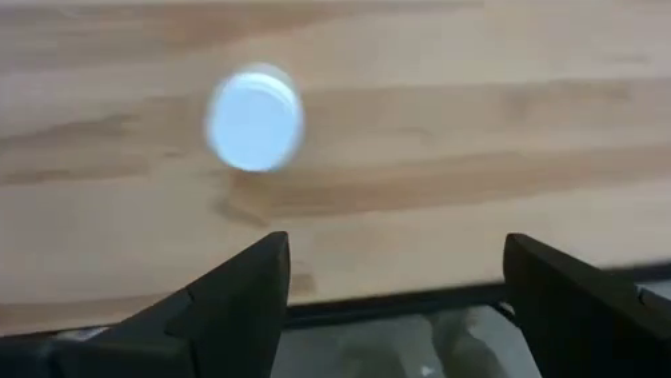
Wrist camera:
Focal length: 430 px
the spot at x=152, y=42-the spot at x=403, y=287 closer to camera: spot at x=152, y=42
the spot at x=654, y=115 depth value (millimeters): 282
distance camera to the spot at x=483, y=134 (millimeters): 276
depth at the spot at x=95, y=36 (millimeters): 229
